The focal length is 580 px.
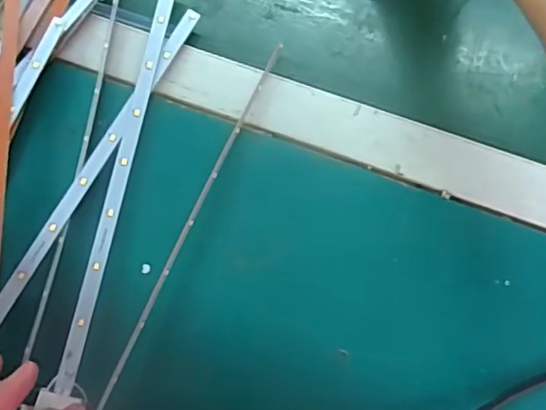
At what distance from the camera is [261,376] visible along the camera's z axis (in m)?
0.351

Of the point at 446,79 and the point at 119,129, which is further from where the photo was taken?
the point at 446,79

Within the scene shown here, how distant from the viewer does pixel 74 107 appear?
1.213ft

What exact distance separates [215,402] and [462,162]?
0.215m

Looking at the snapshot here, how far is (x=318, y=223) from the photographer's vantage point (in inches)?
14.31

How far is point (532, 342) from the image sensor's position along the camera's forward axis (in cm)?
36.2

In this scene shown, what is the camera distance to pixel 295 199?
0.366 m

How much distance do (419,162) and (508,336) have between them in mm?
117

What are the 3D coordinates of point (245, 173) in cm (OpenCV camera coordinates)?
(-1.8, -2.0, 36.7)

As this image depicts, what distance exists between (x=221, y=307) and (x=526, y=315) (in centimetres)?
18.4

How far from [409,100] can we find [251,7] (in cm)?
12.8

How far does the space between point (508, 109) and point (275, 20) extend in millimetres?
170

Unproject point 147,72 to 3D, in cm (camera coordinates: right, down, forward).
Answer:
(-8.2, -8.7, 37.0)

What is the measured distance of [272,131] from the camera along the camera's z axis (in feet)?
1.236

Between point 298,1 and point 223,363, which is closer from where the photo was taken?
point 223,363

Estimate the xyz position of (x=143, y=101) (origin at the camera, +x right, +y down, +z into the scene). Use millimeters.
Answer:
(-84, -67, 367)

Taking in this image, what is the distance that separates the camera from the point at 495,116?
1.310ft

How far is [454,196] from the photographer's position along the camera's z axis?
375 mm

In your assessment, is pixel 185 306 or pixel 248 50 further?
pixel 248 50

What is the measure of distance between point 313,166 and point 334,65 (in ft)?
0.251

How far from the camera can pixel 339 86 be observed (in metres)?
0.395
